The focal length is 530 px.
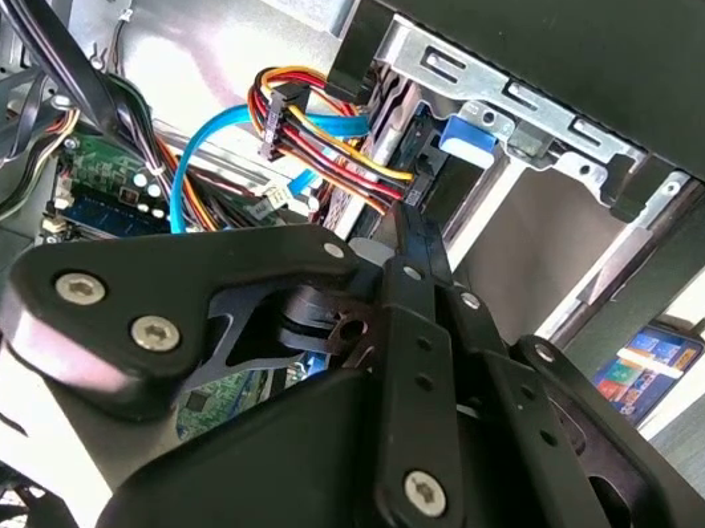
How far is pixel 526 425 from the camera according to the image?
0.083 m

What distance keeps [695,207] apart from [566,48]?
6.5 cm

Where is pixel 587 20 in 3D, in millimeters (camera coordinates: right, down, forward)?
(57, -59, 126)

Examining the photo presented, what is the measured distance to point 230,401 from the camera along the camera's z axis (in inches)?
16.66

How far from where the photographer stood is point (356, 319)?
11.1 centimetres

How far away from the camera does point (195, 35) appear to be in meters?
0.292

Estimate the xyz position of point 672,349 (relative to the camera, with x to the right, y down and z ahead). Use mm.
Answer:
(245, 66, 390)

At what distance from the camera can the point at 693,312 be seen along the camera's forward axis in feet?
1.260

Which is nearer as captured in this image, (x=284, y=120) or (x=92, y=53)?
(x=284, y=120)

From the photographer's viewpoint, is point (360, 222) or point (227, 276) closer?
point (227, 276)

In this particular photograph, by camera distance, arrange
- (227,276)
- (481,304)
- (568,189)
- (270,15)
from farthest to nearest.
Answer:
1. (270,15)
2. (568,189)
3. (481,304)
4. (227,276)

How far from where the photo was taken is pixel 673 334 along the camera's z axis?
383 millimetres

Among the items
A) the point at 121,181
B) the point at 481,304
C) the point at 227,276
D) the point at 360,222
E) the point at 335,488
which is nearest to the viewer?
the point at 335,488

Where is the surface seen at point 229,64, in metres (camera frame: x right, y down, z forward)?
(-0.070, -0.113, 0.300)

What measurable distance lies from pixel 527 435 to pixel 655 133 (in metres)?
0.101

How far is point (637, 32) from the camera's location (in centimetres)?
12.7

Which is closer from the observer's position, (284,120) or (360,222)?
(284,120)

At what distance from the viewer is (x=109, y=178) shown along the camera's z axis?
1.060 feet

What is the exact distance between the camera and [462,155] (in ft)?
0.514

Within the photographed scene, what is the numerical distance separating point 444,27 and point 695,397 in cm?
43.6

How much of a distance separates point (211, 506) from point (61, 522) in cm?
36.2

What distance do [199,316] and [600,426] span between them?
0.257 feet

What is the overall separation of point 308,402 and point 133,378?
0.082 feet
